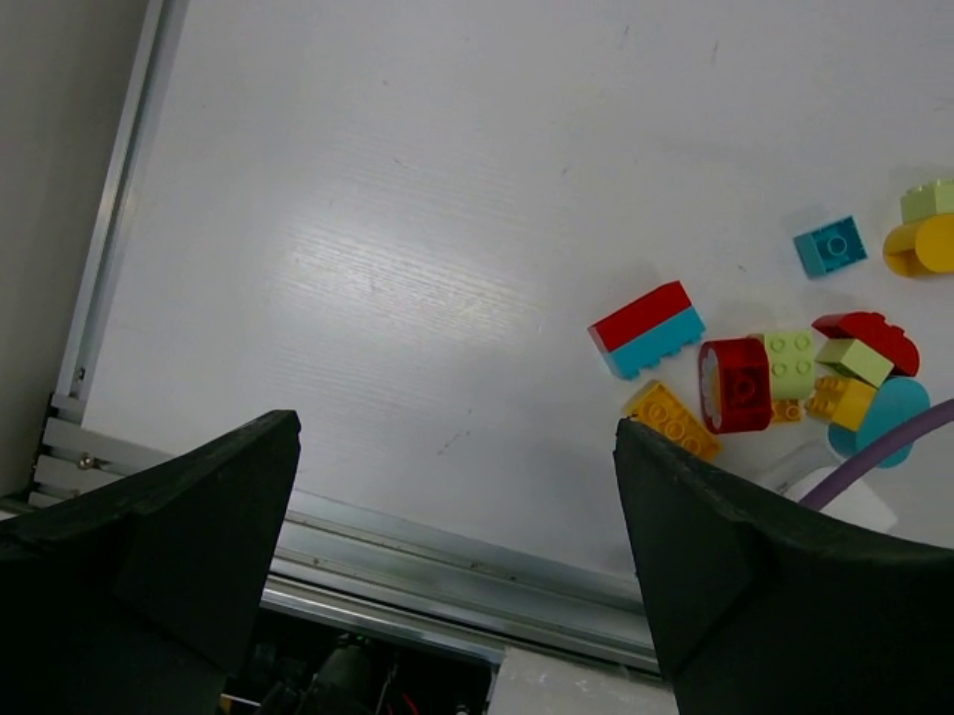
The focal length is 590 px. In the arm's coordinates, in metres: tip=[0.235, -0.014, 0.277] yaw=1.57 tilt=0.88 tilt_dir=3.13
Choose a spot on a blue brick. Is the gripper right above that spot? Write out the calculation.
Blue brick: pixel (832, 246)
Going straight down, the gripper lands at: (464, 385)
Gap right in the image ≈ 0.255 m
Gap up in the image ≈ 0.100 m
Image right, in the arm's axes = (cos(yaw), sin(yaw)) = (cos(1.57), sin(1.57)) = (0.001, 1.000)
Image up, in the arm's axes = (-sin(yaw), cos(yaw)) = (-1.000, 0.001)
Move = gap right × image right + gap up × image up = 0.255 × (0.001, 1.000) + 0.100 × (-1.000, 0.001) = (-0.100, 0.255) m
Goal = tip + move = (0.235, -0.014) + (-0.100, 0.255) = (0.135, 0.241) m
Distance to move = √((-0.100)² + 0.255²) = 0.274 m
Lined up (within 0.02 m)? 0.274 ≥ 0.02, so no
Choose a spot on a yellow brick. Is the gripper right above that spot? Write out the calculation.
Yellow brick: pixel (839, 401)
Going straight down, the gripper lands at: (464, 385)
Gap right in the image ≈ 0.249 m
Gap up in the image ≈ -0.007 m
Image right, in the arm's axes = (cos(yaw), sin(yaw)) = (cos(1.57), sin(1.57)) = (0.001, 1.000)
Image up, in the arm's axes = (-sin(yaw), cos(yaw)) = (-1.000, 0.001)
Move = gap right × image right + gap up × image up = 0.249 × (0.001, 1.000) + (-0.007) × (-1.000, 0.001) = (0.007, 0.249) m
Goal = tip + move = (0.235, -0.014) + (0.007, 0.249) = (0.242, 0.235) m
Distance to move = √(0.007² + 0.249²) = 0.249 m
Lined up (within 0.02 m)? 0.249 ≥ 0.02, so no
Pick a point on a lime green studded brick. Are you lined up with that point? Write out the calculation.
Lime green studded brick: pixel (850, 358)
Going straight down, the gripper lands at: (464, 385)
Gap right in the image ≈ 0.255 m
Gap up in the image ≈ 0.022 m
Image right, in the arm's axes = (cos(yaw), sin(yaw)) = (cos(1.57), sin(1.57)) = (0.001, 1.000)
Image up, in the arm's axes = (-sin(yaw), cos(yaw)) = (-1.000, 0.001)
Move = gap right × image right + gap up × image up = 0.255 × (0.001, 1.000) + 0.022 × (-1.000, 0.001) = (-0.022, 0.255) m
Goal = tip + move = (0.235, -0.014) + (-0.022, 0.255) = (0.213, 0.241) m
Distance to move = √((-0.022)² + 0.255²) = 0.256 m
Lined up (within 0.02 m)? 0.256 ≥ 0.02, so no
